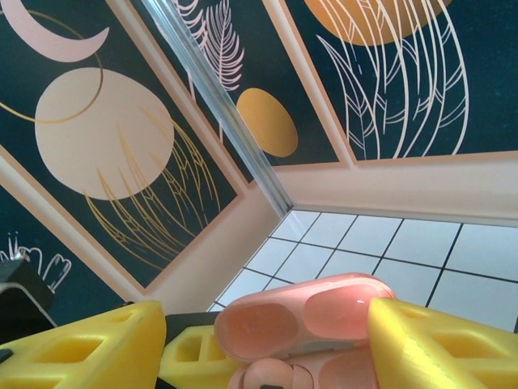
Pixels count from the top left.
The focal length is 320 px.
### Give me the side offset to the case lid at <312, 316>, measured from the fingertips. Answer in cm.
right by 1.5

